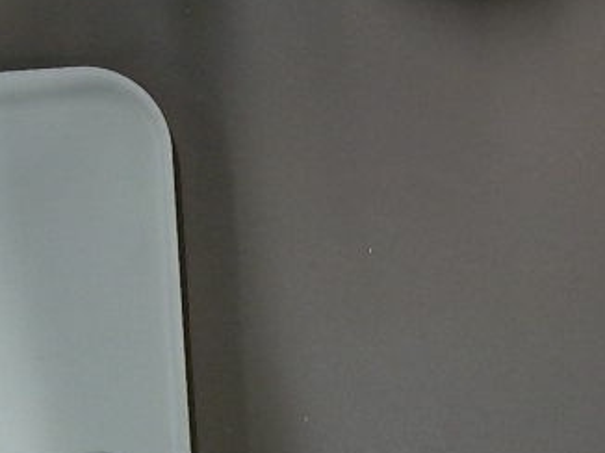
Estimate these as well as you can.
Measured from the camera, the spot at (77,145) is 36.3 cm away.
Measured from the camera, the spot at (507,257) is 35.5 cm away.
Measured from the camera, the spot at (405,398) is 36.3 cm away.
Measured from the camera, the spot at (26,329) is 37.2 cm away.
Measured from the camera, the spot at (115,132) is 36.2 cm away.
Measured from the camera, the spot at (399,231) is 35.7 cm away.
